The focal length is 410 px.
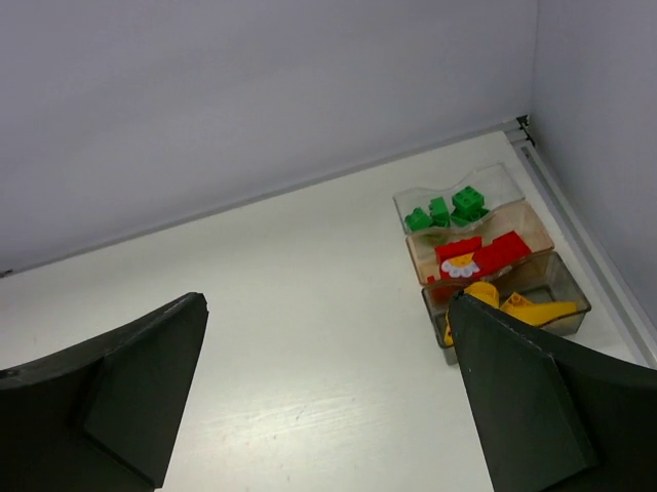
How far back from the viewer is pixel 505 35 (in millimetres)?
593

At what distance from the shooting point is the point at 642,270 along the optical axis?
46.2 cm

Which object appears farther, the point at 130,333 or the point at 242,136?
the point at 242,136

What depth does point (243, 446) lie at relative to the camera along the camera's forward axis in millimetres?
502

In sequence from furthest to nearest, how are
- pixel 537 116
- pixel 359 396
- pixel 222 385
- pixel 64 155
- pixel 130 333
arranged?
pixel 64 155, pixel 537 116, pixel 222 385, pixel 359 396, pixel 130 333

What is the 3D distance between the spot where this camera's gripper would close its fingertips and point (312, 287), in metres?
0.466

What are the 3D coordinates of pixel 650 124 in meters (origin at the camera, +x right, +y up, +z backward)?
(0.322, 0.119, -0.395)

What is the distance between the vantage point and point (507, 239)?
520 mm

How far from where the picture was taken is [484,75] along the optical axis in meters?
0.640

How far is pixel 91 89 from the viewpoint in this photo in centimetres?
61.6

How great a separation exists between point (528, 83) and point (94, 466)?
0.753m

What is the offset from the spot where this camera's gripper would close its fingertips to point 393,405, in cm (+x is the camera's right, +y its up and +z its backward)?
(8.1, -16.9, -32.6)

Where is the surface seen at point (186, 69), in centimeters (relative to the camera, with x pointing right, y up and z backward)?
(-20.8, 26.3, -60.2)

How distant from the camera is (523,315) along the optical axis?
0.449 metres

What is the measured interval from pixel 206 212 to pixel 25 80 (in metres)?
0.352

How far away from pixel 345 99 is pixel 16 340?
75.0cm

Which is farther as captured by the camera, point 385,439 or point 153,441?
point 385,439

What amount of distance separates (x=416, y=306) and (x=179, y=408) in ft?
1.471

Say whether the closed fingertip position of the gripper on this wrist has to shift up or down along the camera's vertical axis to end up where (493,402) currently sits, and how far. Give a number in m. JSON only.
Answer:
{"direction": "down", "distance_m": 0.022}

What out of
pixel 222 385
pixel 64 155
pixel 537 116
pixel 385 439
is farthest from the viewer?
pixel 64 155

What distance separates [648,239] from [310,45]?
19.47 inches

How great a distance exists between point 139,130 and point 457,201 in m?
0.528

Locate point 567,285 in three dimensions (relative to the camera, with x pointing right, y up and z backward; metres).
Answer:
(0.270, -0.046, -0.447)

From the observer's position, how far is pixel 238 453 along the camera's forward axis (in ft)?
1.637

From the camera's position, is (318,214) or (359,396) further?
(318,214)

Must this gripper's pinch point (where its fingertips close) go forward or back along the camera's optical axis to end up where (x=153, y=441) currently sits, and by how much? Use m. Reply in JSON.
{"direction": "back", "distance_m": 0.042}

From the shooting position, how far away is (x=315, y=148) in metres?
0.729
